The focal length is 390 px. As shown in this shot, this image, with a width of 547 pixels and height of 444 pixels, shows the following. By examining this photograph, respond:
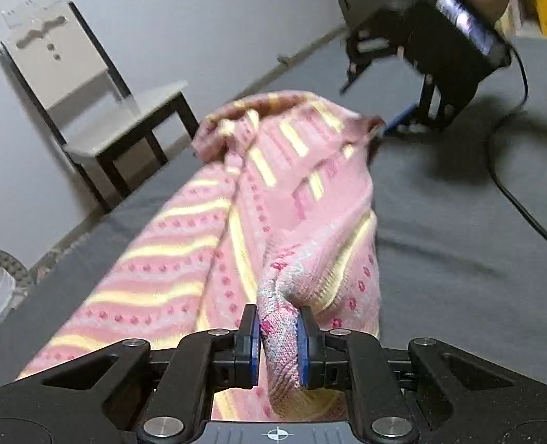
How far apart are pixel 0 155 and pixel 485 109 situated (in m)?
1.634

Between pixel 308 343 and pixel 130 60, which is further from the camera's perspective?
pixel 130 60

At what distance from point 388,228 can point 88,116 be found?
5.117 feet

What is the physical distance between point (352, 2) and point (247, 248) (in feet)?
8.636

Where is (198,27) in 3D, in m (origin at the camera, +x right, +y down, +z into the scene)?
(-0.381, -0.988, 1.829)

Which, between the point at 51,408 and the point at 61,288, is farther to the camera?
the point at 61,288

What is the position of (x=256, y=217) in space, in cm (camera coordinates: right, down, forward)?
(-1.6, -0.5, 38.5)

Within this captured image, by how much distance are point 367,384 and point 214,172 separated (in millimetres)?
415

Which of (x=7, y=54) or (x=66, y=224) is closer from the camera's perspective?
(x=7, y=54)

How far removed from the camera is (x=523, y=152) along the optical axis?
1.091 feet

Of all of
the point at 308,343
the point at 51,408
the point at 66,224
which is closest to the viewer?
the point at 51,408

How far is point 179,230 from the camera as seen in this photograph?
1.328 feet

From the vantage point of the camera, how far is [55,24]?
1298 millimetres

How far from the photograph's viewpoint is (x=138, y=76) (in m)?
1.677

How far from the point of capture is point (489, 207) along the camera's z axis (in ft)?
0.998

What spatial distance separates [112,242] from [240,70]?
1819 mm

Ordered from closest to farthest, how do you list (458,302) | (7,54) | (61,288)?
(458,302), (61,288), (7,54)

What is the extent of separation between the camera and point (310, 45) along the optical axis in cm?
241.3

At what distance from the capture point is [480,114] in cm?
40.2

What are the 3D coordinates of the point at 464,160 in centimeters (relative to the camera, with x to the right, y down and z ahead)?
(18.9, -6.0, 35.8)

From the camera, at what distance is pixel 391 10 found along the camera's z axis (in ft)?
0.987

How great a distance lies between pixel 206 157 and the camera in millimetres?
507

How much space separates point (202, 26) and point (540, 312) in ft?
6.599
